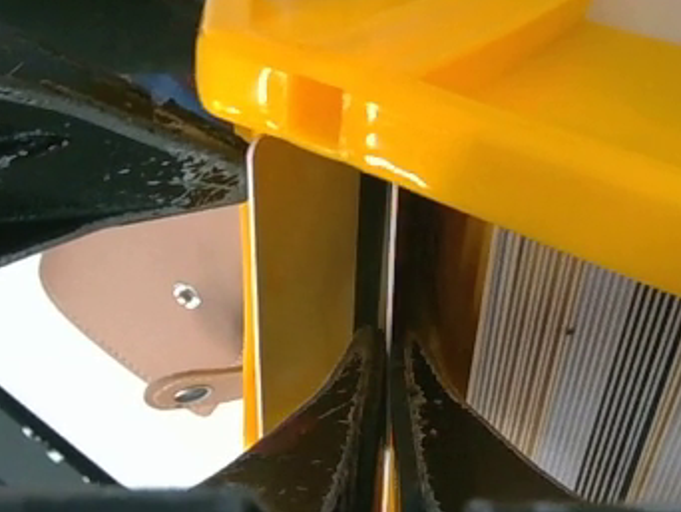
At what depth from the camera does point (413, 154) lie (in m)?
0.08

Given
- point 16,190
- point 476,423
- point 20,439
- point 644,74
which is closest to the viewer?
point 476,423

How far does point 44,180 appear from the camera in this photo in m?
0.14

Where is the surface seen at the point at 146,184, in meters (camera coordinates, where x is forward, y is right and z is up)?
(0.141, -0.034, 0.013)

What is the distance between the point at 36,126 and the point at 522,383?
0.09m

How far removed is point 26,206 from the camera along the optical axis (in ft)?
0.46

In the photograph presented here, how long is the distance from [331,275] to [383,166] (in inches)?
2.65

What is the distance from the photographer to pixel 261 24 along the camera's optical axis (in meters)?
0.09

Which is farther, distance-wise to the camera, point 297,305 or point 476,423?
point 297,305

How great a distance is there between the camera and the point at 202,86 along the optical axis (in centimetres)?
9.2

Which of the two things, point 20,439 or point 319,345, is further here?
point 20,439

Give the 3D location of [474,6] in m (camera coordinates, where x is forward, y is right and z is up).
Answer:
(0.109, 0.019, 0.035)

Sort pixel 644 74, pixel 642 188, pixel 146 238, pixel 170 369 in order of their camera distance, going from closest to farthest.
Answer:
pixel 642 188, pixel 644 74, pixel 146 238, pixel 170 369

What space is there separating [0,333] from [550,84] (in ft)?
0.99

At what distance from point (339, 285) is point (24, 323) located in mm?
221

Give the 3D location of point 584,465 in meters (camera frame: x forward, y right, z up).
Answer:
(0.137, 0.044, -0.037)

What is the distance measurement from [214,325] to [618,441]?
0.13 m

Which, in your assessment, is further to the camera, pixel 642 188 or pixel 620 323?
pixel 620 323

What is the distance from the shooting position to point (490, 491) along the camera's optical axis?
7.5 centimetres

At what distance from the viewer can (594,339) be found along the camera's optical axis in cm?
12.3

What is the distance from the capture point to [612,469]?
0.437ft

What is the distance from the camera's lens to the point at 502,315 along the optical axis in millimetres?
131

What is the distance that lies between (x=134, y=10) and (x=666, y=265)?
0.12m
